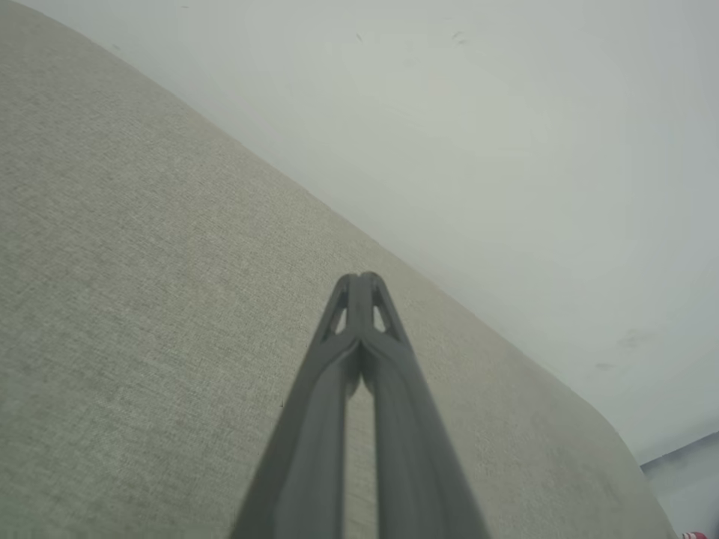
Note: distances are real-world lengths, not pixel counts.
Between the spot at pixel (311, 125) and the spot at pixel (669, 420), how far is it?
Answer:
roughly 1211 mm
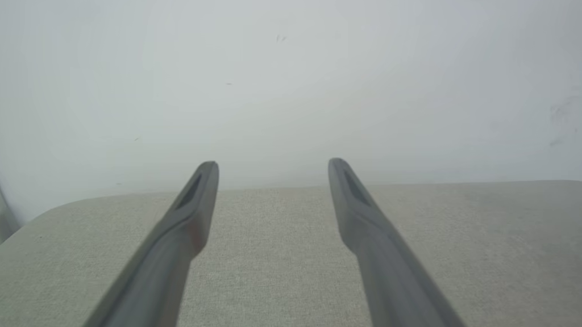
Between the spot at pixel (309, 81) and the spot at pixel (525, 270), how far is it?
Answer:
roughly 476 mm
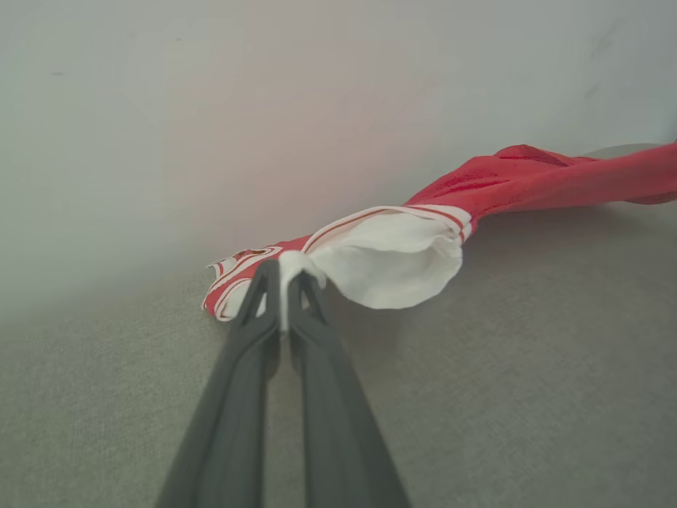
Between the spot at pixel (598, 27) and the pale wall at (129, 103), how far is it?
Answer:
roughly 707 mm
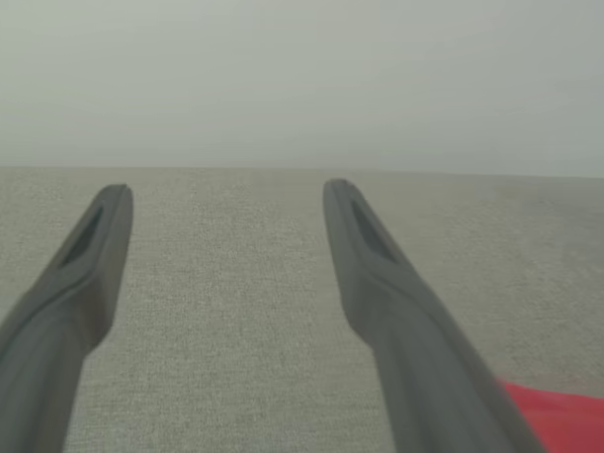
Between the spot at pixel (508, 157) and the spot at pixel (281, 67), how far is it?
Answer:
roughly 409 mm
